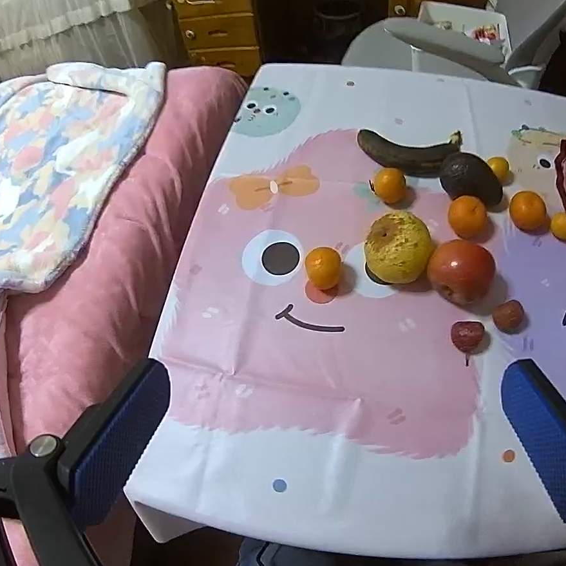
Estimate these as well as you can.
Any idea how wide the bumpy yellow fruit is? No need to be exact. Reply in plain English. I'd put it at 0.07 m.
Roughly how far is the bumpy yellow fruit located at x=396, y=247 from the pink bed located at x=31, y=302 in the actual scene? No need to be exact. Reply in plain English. Straight line: 0.62 m.
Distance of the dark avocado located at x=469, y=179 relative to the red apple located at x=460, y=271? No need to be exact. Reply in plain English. 0.13 m or so.
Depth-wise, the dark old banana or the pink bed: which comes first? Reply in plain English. Should be the dark old banana.
